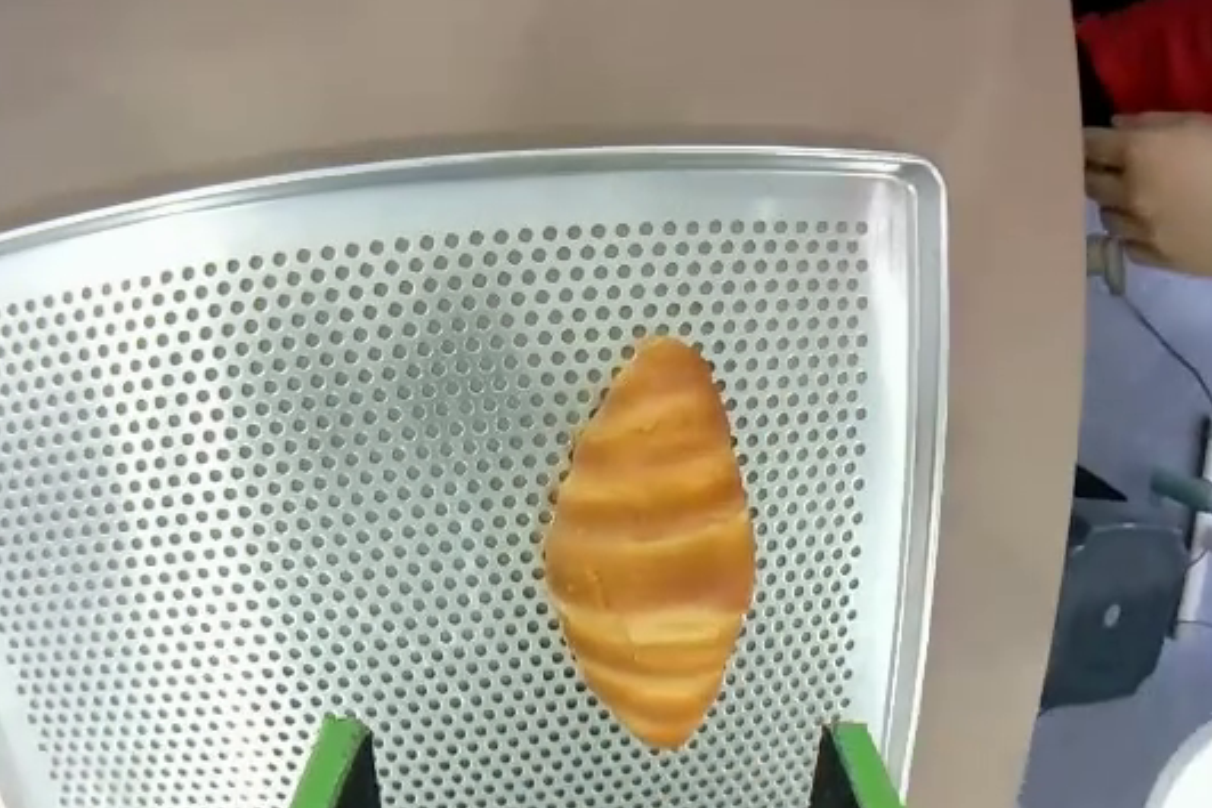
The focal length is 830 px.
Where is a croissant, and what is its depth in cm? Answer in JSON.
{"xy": [651, 544], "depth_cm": 25.4}
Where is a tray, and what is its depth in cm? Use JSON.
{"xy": [206, 521], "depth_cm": 27.2}
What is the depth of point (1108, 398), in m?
1.383
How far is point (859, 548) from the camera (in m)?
0.319
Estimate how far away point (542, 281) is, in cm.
26.8
